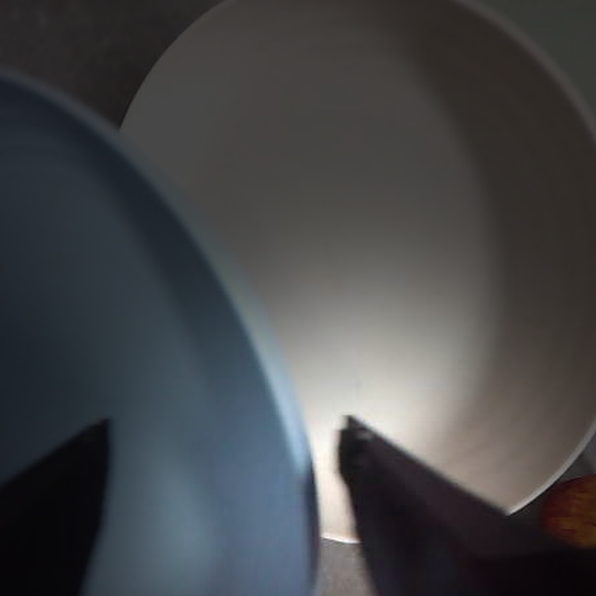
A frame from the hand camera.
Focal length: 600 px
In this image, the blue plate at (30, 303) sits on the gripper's left.
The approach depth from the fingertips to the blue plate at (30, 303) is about 5.6 cm.
